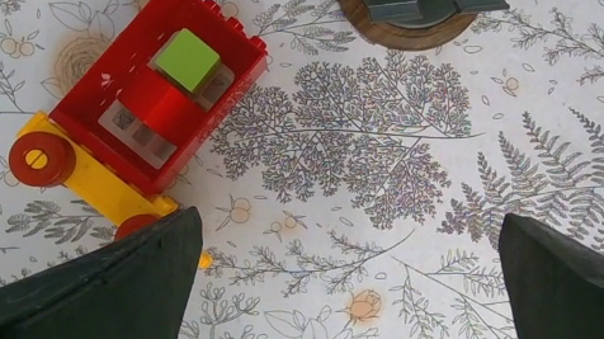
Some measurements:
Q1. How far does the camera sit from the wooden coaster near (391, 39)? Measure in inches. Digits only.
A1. 13

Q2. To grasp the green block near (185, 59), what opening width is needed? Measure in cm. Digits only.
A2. 3

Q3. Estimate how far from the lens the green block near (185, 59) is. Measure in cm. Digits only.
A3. 29

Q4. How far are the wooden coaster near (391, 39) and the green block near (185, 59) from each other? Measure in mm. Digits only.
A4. 118

